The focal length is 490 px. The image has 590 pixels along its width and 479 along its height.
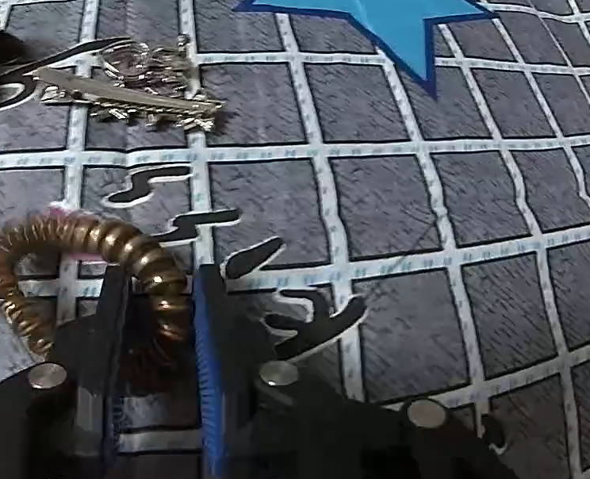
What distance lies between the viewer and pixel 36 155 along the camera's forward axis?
5.33 inches

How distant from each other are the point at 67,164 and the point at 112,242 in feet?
0.120

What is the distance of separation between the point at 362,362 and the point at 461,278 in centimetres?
4.4

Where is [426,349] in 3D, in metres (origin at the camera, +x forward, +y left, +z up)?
(0.138, -0.039, -0.032)

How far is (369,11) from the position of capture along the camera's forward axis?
0.649 feet

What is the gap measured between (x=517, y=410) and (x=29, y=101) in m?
0.190

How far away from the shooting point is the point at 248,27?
178 millimetres

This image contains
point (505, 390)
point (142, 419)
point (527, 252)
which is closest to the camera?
point (142, 419)

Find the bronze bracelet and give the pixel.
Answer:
(84, 244)

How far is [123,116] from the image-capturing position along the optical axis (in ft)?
0.476

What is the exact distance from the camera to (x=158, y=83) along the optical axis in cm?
15.5

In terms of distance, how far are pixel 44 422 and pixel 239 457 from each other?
0.104 ft

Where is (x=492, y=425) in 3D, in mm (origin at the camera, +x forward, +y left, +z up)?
(132, -62, -56)

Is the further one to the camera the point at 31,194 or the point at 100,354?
the point at 31,194

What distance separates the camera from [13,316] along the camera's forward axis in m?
0.112

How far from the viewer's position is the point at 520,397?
137 mm

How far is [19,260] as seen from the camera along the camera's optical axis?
11.9cm

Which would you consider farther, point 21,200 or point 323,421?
point 21,200
